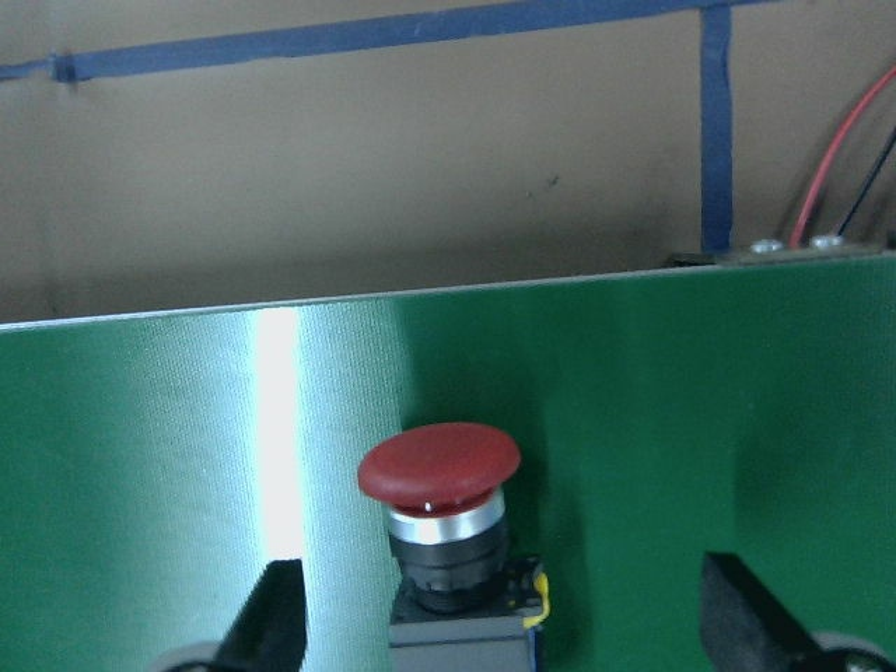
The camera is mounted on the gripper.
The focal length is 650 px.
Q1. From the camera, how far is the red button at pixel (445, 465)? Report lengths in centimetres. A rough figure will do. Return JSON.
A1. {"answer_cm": 15}

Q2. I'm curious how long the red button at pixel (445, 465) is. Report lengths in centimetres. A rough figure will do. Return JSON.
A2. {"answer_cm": 4}

